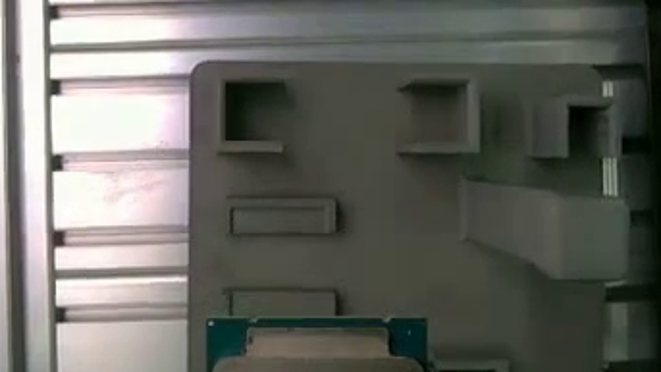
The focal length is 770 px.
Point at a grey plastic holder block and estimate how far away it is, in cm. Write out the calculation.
Location: (573, 236)
Edge pixels: (539, 270), (549, 192)
Size in pixels = √((549 - 539)² + (270 - 192)²) = 79 px
Physical size ≈ 2.9 cm
Distance from the camera = focal length × physical size / size in pixels = 770 × 2.9 / 79 = 28.3 cm
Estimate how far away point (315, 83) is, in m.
0.398
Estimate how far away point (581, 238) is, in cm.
26.0
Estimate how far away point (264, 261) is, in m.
0.389
